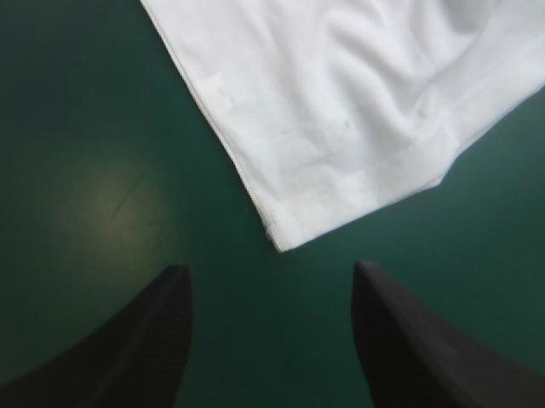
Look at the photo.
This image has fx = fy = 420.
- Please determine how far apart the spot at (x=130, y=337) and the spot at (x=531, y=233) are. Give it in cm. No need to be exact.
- It comes to 23 centimeters.
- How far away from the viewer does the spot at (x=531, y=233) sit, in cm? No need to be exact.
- About 23 centimeters from the camera.
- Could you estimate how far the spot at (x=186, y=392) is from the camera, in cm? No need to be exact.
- Somewhere near 25 centimeters.
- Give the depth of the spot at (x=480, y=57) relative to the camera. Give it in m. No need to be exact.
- Estimated at 0.22 meters.
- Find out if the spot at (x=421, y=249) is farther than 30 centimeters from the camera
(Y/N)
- N
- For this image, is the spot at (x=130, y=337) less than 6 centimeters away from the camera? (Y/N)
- N
